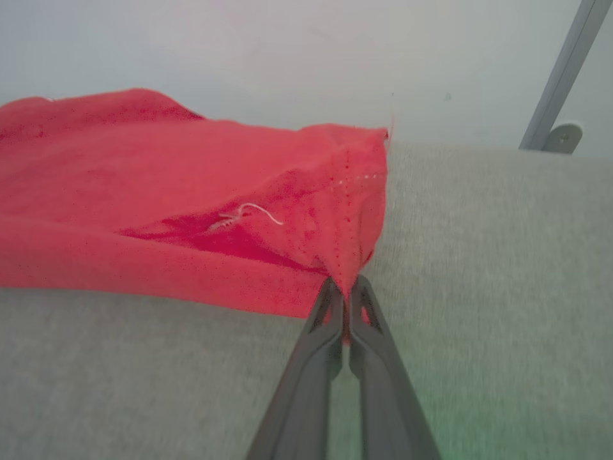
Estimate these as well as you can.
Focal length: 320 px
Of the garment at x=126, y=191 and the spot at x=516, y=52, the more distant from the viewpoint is the spot at x=516, y=52.
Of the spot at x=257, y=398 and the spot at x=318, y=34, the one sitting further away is the spot at x=318, y=34.
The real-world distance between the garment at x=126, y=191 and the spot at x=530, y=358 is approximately 27.0 cm.
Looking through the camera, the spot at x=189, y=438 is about 14.0 cm away.
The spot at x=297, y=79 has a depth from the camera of 33.5 cm.
